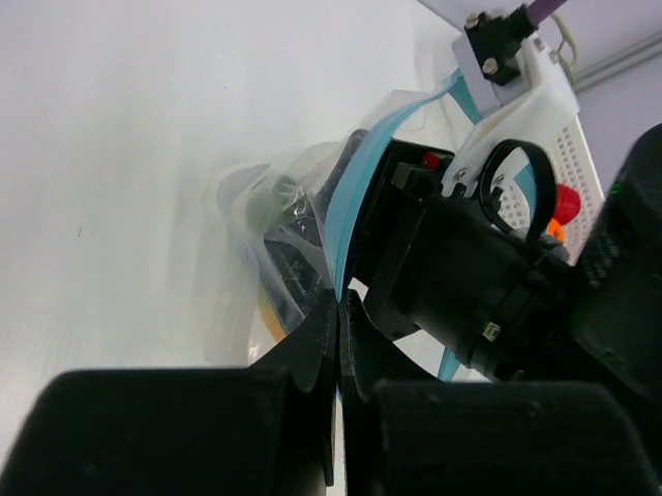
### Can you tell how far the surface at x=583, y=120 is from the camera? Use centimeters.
78.7 cm

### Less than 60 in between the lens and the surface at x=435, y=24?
yes

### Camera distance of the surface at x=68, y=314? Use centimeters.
27.6 cm

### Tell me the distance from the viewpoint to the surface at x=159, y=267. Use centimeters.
31.6 cm

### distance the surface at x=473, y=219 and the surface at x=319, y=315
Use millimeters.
92 mm

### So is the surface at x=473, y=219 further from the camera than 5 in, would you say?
yes

